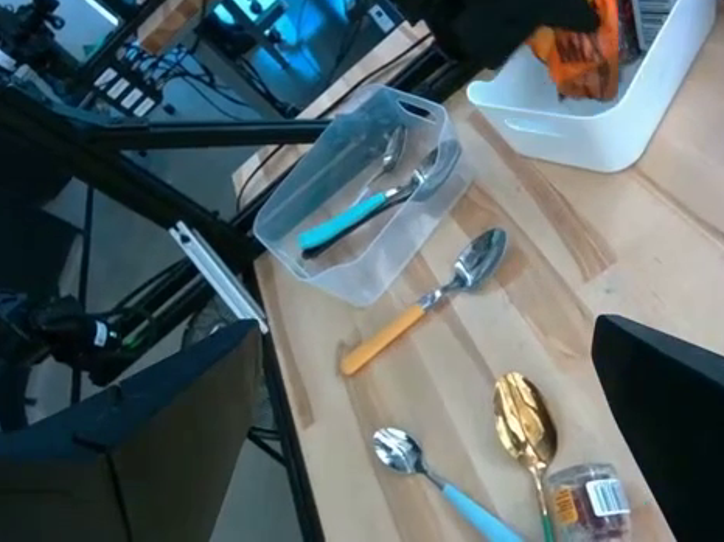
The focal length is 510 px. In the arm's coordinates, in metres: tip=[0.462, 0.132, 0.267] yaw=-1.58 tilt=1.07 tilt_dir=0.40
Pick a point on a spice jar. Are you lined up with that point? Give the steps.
Spice jar: at (589, 502)
Spot straight below the gripper: (681, 493)
Error right in the picture ≈ -0.041 m
Error up in the picture ≈ -0.006 m
Picture right, in the arm's axes = (cos(yaw), sin(yaw)) = (cos(-1.58), sin(-1.58)) = (-0.009, -1.000)
Picture up, in the arm's axes = (-sin(yaw), cos(yaw)) = (1.000, -0.009)
Move = error right × picture right + error up × picture up = -0.041 × (-0.009, -1.000) + (-0.006) × (1.000, -0.009) = (-0.006, 0.041) m
Goal = tip + move = (0.462, 0.132) + (-0.006, 0.041) = (0.456, 0.173) m
Length of the move = √((-0.006)² + 0.041²) = 0.041 m
Lined up (within 0.02 m)? 0.041 ≥ 0.02, so no
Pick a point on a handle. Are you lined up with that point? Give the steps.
Handle: at (358, 357)
Spot straight below the gripper: (681, 493)
Error right in the picture ≈ -0.228 m
Error up in the picture ≈ 0.130 m
Picture right, in the arm's axes = (cos(yaw), sin(yaw)) = (cos(-1.58), sin(-1.58)) = (-0.009, -1.000)
Picture up, in the arm's axes = (-sin(yaw), cos(yaw)) = (1.000, -0.009)
Move = error right × picture right + error up × picture up = -0.228 × (-0.009, -1.000) + 0.130 × (1.000, -0.009) = (0.132, 0.227) m
Goal = tip + move = (0.462, 0.132) + (0.132, 0.227) = (0.594, 0.359) m
Length of the move = √(0.132² + 0.227²) = 0.263 m
Lined up (within 0.02 m)? 0.263 ≥ 0.02, so no
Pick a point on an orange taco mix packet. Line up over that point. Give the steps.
Orange taco mix packet: at (578, 55)
Spot straight below the gripper: (681, 493)
Error right in the picture ≈ 0.028 m, after correcting for the viewing angle (in raw pixels, the point is left of the landing spot)
Error up in the picture ≈ 0.277 m
Picture right, in the arm's axes = (cos(yaw), sin(yaw)) = (cos(-1.58), sin(-1.58)) = (-0.009, -1.000)
Picture up, in the arm's axes = (-sin(yaw), cos(yaw)) = (1.000, -0.009)
Move = error right × picture right + error up × picture up = 0.028 × (-0.009, -1.000) + 0.277 × (1.000, -0.009) = (0.277, -0.030) m
Goal = tip + move = (0.462, 0.132) + (0.277, -0.030) = (0.739, 0.102) m
Length of the move = √(0.277² + (-0.030)²) = 0.279 m
Lined up before the move (within 0.02 m)? 0.279 ≥ 0.02, so no
